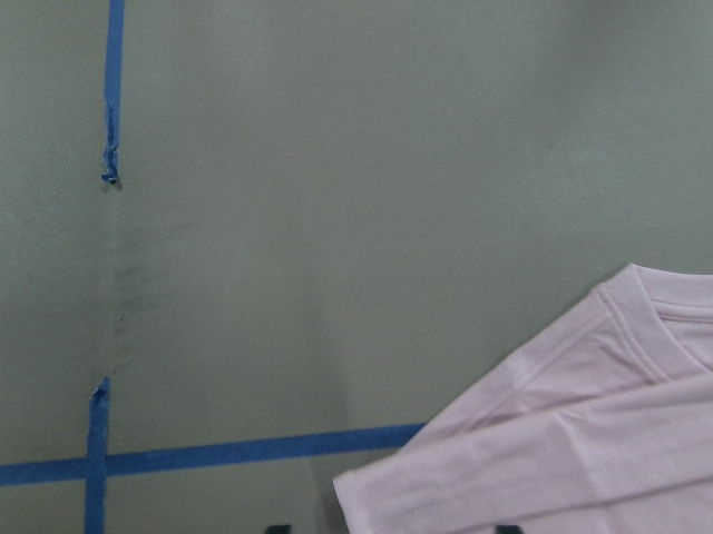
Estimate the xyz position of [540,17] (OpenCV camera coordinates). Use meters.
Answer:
(0.109, -0.150, 0.306)

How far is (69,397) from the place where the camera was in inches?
10.09

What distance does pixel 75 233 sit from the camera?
28.1 centimetres

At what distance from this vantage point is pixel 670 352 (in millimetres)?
248

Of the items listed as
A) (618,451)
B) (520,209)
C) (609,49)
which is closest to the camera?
(618,451)

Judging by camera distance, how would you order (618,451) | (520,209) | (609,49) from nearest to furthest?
1. (618,451)
2. (520,209)
3. (609,49)

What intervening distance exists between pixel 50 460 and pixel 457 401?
19.7 cm

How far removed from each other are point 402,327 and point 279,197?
0.319 feet

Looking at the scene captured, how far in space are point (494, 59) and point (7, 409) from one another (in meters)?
0.320

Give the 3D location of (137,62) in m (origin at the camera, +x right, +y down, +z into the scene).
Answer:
(-0.132, -0.125, 0.311)

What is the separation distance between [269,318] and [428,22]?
0.199 metres

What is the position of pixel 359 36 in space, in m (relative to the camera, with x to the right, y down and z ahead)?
(0.001, -0.140, 0.309)

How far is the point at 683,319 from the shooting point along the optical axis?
252 mm

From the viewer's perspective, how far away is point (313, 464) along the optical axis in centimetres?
24.2

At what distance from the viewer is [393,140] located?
28.8 cm

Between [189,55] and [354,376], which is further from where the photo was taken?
[189,55]

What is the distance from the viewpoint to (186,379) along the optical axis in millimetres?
256

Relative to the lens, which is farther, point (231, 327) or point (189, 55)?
point (189, 55)

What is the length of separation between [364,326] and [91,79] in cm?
22.2

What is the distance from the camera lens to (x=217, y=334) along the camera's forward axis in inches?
10.31

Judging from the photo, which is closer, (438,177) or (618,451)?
(618,451)

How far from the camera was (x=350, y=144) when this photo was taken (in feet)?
0.948

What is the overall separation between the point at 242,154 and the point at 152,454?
16.3cm
